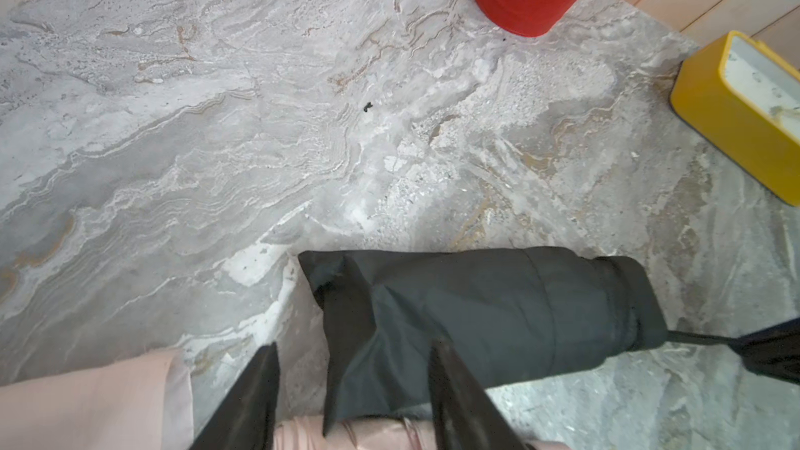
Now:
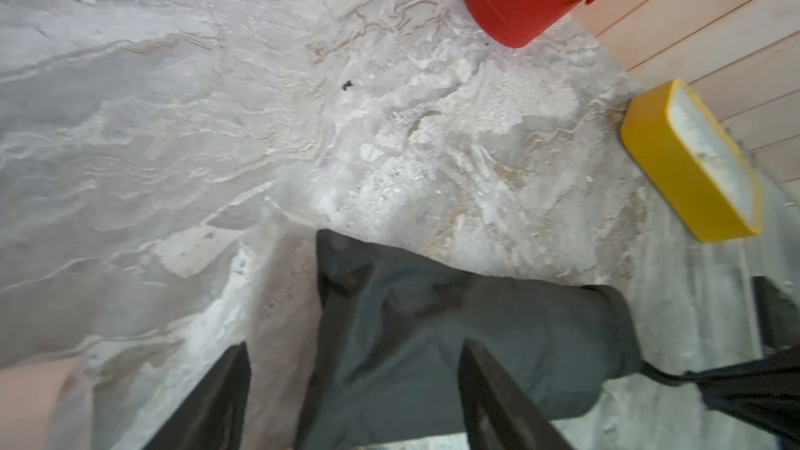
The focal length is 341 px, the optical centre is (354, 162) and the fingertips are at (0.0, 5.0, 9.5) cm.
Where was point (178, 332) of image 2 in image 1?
[247, 329]
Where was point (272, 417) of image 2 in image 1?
[321, 396]
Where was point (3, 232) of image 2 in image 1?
[121, 262]
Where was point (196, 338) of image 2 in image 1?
[261, 333]
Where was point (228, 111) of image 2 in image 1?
[269, 147]
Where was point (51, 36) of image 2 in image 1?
[136, 114]
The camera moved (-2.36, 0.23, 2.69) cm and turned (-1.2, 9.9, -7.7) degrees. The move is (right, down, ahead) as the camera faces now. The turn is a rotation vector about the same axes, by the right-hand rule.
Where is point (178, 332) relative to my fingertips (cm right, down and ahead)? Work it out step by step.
Same point in image 1: (247, 329)
Lens distortion: small, but non-square pixels can throw off triangulation
Estimated depth: about 14.4 cm
Right of the camera: about -7.4 cm
Down from the camera: about 6.7 cm
Offset = (right, down, depth) - fingertips = (-7.4, 6.7, 14.4) - (0.0, 5.0, 9.5) = (-7.4, 1.7, 4.9) cm
Between the fingers? no
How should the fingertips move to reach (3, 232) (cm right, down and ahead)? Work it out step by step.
Same point in image 1: (121, 262)
Lens distortion: small
Corrected for the turn = (121, 262) rotated by (1.2, -9.9, 7.7) degrees = (10, 228)
Shift in x = 10 - 3 = 7 px, too small to triangulate
Estimated depth: about 13.1 cm
Right of the camera: about -13.5 cm
Down from the camera: about 2.5 cm
Offset = (right, down, depth) - fingertips = (-13.5, 2.5, 13.1) - (0.0, 5.0, 9.5) = (-13.5, -2.5, 3.6) cm
Between the fingers? no
